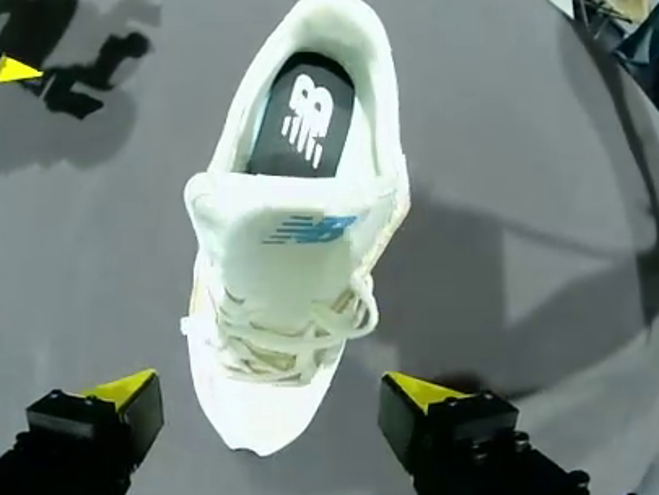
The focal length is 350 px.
[INFO] depth to the dark insole at (306, 122): 246mm.
[INFO] distance camera to point (210, 455): 240mm.
[INFO] 3D dist point (210, 455) to the dark insole at (306, 122): 281mm.
[INFO] point (173, 31) observed depth: 240mm.
